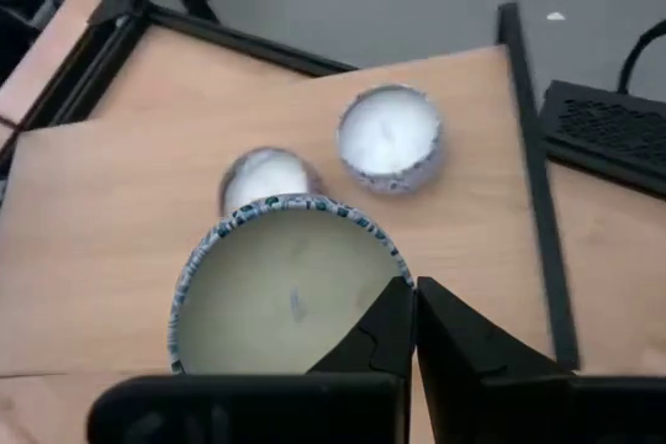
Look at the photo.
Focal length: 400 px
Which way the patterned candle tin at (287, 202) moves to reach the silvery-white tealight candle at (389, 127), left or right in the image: right.
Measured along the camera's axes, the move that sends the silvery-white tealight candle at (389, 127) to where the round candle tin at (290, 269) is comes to 0.034 metres to the left, 0.068 metres down and 0.106 metres back.
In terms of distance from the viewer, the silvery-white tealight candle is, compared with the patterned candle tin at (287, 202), farther.
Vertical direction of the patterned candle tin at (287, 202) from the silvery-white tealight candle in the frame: down
